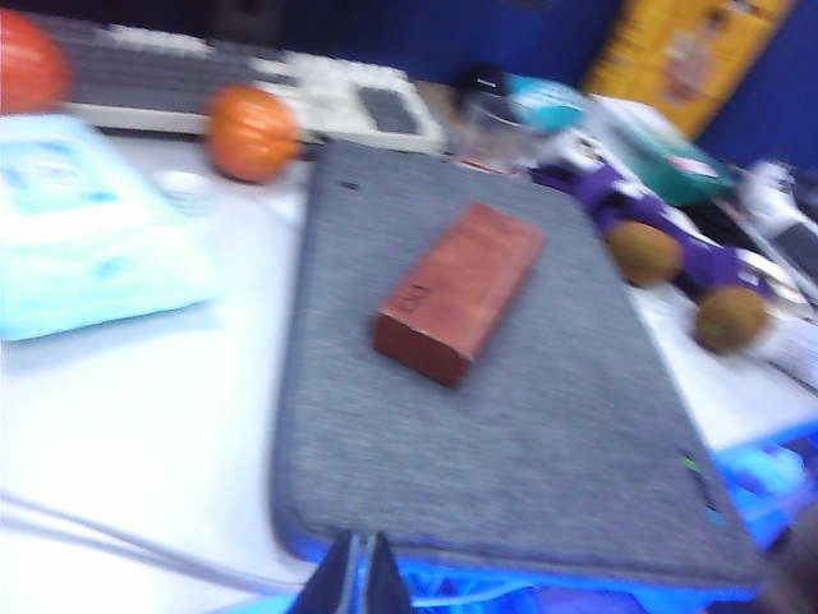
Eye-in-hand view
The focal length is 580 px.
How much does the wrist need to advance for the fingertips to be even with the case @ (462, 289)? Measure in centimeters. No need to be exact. 27 cm
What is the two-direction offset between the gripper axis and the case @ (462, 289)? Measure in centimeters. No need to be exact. Right 3 cm / down 9 cm
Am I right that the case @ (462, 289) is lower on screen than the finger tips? No
